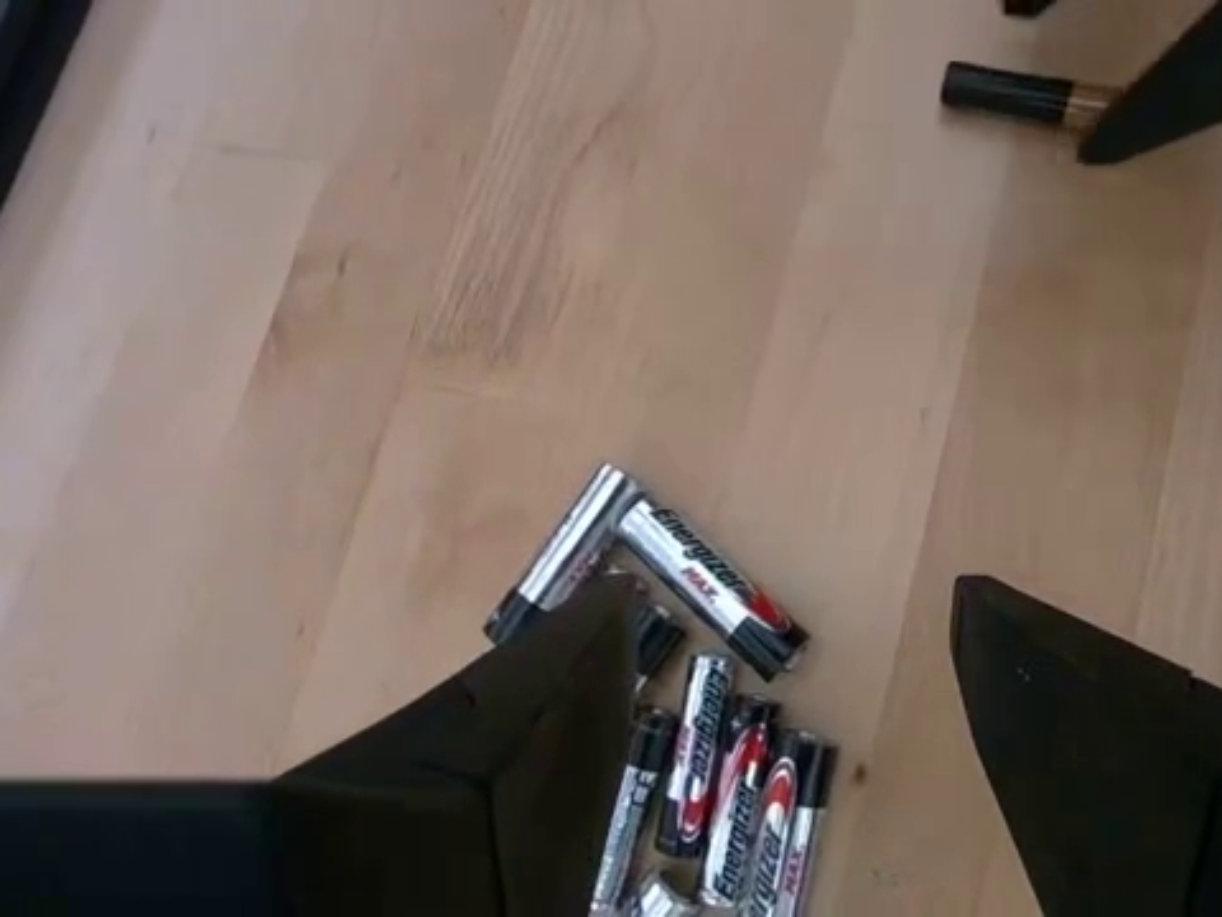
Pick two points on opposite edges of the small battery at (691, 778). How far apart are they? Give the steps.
Physical span ≈ 4.5 cm
Opposite edges: (677, 857), (714, 654)
Apparent span = √((714 - 677)² + (857 - 654)²) = 206 px
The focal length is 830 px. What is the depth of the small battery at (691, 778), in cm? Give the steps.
Depth = focal length · physical span / apparent span = 830 · 4.5 / 206 = 18.1 cm
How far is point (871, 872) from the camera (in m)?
0.179
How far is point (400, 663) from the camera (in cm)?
20.9
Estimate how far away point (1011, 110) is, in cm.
20.4
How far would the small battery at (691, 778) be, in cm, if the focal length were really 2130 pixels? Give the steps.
Depth = focal length · physical span / apparent span = 2130 · 4.5 / 206 = 46.5 cm
